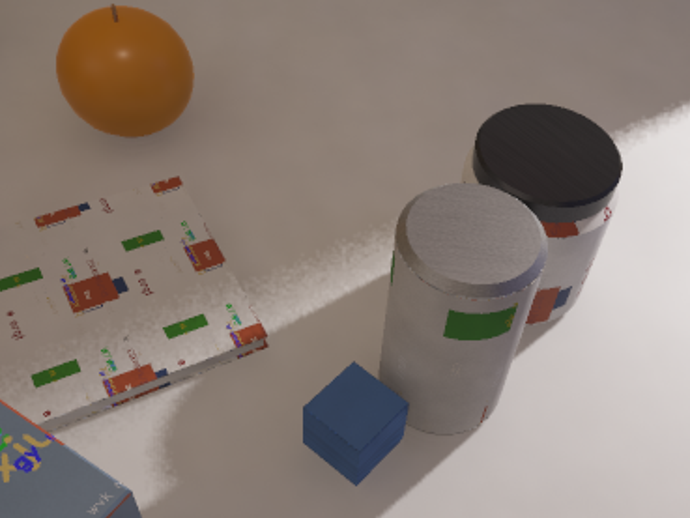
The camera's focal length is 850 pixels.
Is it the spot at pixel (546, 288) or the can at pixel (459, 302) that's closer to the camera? the can at pixel (459, 302)
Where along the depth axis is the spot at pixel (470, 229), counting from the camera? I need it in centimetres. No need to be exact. approximately 36 centimetres
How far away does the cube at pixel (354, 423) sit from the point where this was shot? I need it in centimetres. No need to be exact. approximately 39 centimetres
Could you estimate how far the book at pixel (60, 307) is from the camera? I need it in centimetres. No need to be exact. approximately 46 centimetres
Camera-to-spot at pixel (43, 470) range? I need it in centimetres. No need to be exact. approximately 22 centimetres
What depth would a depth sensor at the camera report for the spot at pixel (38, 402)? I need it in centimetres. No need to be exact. approximately 42 centimetres
